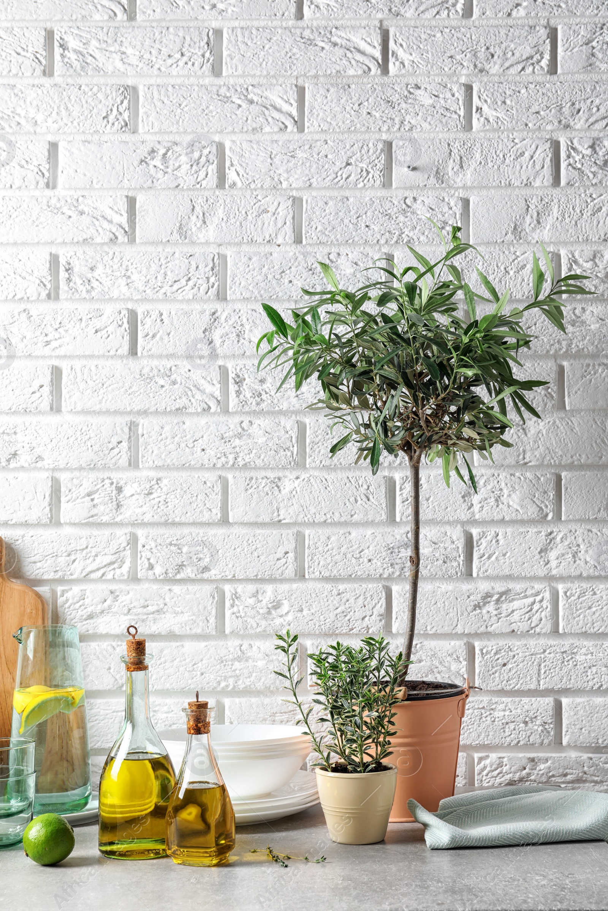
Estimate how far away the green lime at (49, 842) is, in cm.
229.1
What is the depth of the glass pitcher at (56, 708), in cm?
245.5
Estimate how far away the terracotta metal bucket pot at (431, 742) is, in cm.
240.5
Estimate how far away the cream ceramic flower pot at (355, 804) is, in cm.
233.0
